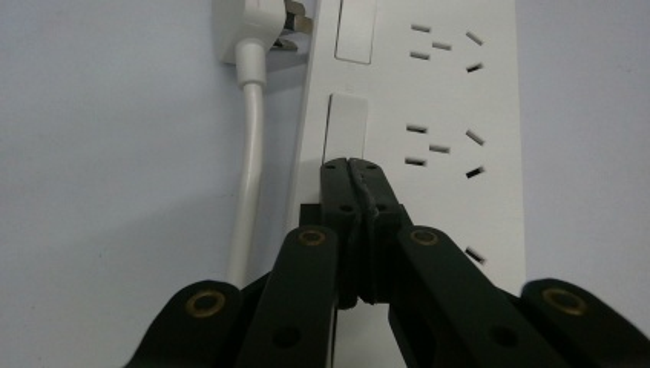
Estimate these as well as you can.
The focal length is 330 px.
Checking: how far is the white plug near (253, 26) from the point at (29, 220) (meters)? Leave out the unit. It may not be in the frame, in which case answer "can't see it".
0.108

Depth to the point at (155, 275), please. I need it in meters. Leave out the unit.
0.123

